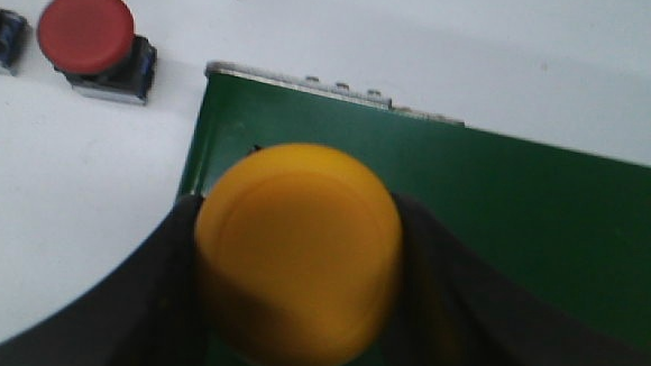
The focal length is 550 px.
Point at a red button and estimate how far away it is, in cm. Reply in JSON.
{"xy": [85, 28], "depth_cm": 22.5}
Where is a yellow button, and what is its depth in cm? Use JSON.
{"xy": [298, 231], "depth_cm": 10.0}
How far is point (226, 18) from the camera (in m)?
0.309
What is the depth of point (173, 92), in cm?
29.7
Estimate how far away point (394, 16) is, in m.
0.320
